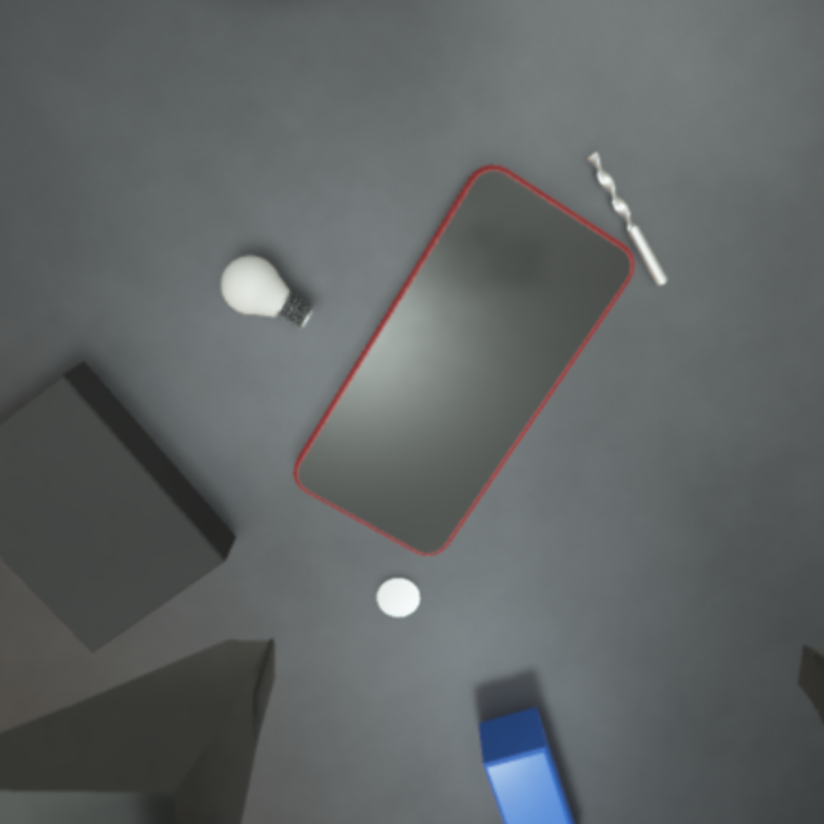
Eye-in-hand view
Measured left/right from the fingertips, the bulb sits 7.8 cm left.
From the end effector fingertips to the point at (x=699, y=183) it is 24.7 cm.
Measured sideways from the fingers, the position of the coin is 2.7 cm left.
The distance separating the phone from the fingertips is 21.0 cm.
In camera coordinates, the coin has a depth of 37.2 cm.
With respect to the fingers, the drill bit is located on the right.
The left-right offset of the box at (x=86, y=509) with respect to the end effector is 15.3 cm left.
